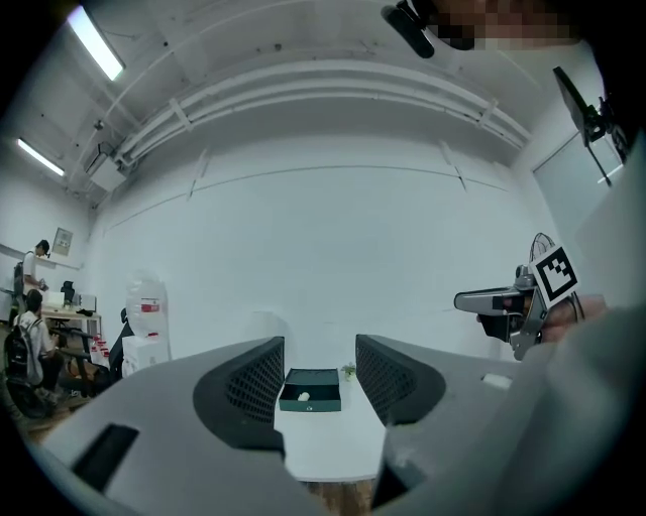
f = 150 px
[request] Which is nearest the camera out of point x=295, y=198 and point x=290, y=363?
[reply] point x=290, y=363
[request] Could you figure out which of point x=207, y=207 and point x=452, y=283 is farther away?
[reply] point x=207, y=207
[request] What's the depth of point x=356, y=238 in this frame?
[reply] 37.5 inches
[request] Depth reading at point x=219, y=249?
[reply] 39.6 inches
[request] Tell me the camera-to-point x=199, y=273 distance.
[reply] 38.1 inches
